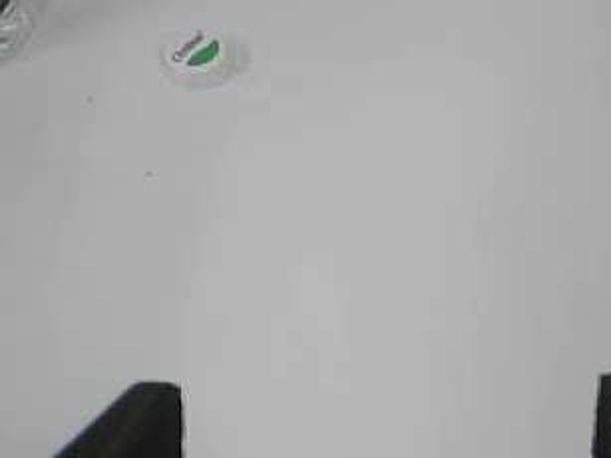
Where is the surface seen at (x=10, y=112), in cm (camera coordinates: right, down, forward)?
(-13.9, -5.5, 48.5)

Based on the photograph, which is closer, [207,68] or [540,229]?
[540,229]

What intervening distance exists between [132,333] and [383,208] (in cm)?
12.2

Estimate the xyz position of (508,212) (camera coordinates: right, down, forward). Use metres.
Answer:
(0.092, -0.008, 0.438)

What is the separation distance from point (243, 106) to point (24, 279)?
13.2cm

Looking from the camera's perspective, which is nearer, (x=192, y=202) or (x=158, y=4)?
(x=192, y=202)

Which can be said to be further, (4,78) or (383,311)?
(4,78)

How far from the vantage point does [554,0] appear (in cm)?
52.1

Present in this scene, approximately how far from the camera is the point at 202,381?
0.39m

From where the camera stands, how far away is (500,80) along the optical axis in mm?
488

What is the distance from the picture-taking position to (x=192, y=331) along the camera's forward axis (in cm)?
40.8

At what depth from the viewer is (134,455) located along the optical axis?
10.0 centimetres

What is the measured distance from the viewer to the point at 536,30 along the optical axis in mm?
508

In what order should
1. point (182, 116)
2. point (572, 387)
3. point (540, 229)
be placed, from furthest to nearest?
point (182, 116)
point (540, 229)
point (572, 387)

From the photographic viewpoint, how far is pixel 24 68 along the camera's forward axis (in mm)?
503

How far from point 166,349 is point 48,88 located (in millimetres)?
164

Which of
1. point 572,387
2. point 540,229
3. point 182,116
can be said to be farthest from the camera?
point 182,116

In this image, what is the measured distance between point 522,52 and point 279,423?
238 millimetres

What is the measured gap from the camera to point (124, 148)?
0.47 m

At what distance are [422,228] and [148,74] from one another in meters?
0.16

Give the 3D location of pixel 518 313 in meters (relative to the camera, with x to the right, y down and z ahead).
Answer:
(0.090, 0.036, 0.405)

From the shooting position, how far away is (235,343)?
1.323ft

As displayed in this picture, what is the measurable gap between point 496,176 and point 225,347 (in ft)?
0.49
